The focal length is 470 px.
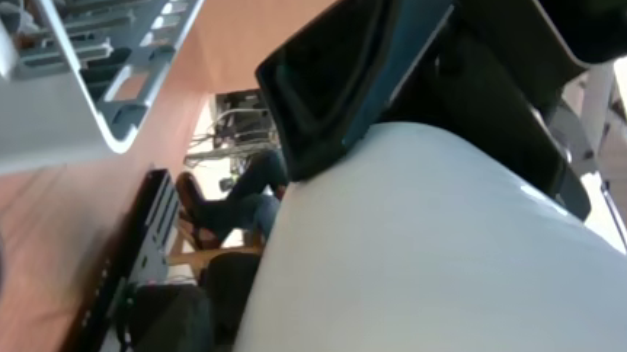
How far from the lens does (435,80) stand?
15.6 centimetres

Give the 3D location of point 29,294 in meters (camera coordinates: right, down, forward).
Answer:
(-0.213, 0.090, 0.338)

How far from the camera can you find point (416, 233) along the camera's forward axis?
0.270 ft

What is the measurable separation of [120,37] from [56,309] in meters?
0.252

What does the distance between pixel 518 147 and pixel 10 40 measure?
0.258 m

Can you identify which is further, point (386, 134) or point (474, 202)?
point (386, 134)

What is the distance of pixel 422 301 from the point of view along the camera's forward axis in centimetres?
6.9

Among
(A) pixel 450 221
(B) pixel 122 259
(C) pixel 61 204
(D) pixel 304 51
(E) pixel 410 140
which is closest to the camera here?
(A) pixel 450 221

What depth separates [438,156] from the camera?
103 millimetres

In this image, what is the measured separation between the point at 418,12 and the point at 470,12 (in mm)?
35

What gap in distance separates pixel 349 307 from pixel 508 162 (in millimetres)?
107

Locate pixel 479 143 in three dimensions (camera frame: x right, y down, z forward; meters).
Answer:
(0.053, -0.011, 0.160)

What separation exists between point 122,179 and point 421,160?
1.527 ft

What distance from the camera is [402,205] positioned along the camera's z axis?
90mm

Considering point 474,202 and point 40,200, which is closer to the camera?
point 474,202

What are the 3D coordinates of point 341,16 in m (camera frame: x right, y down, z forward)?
(0.008, -0.045, 0.133)

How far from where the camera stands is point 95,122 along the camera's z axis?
274mm

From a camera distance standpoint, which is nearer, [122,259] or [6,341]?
[6,341]

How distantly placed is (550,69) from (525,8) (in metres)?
0.022

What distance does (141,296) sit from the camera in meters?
0.443

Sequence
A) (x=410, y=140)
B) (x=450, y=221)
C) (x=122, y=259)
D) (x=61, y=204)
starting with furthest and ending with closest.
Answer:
(x=122, y=259), (x=61, y=204), (x=410, y=140), (x=450, y=221)

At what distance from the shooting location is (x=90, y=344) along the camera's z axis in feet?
1.299

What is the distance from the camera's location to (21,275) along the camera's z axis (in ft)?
1.081
